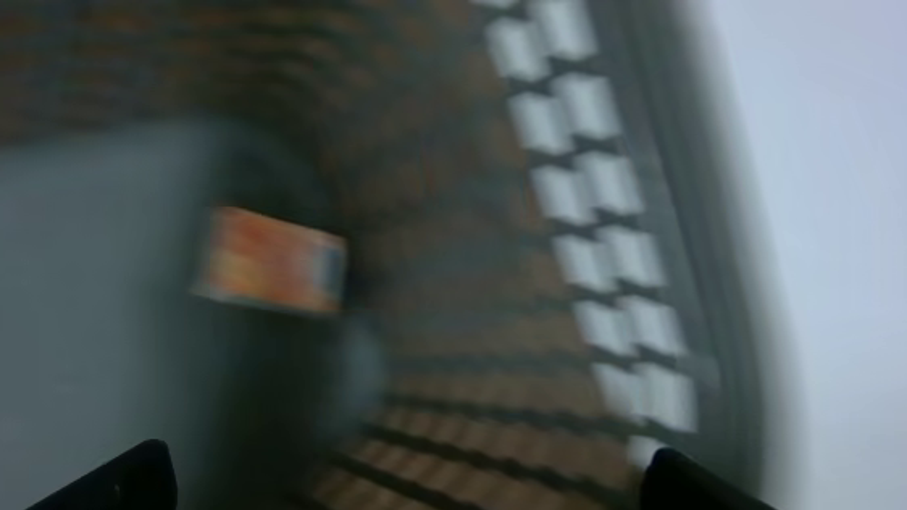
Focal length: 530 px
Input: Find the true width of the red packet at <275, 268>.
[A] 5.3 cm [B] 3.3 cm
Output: A
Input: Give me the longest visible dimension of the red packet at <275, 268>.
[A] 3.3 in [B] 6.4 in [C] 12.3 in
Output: A
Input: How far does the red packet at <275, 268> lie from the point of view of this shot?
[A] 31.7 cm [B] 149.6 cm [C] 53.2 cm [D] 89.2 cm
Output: A
